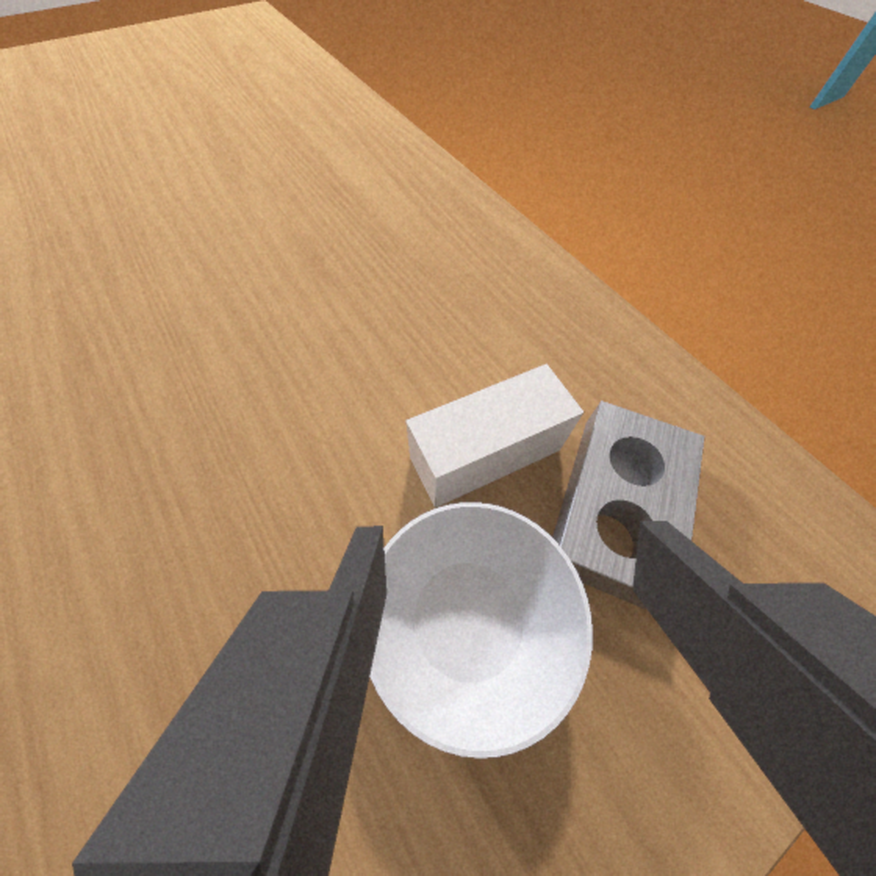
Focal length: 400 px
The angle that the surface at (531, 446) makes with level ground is 90°.
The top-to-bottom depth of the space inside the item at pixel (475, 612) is 33 mm.
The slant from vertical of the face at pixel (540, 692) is 29°.
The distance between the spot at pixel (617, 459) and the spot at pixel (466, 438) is 90 mm.
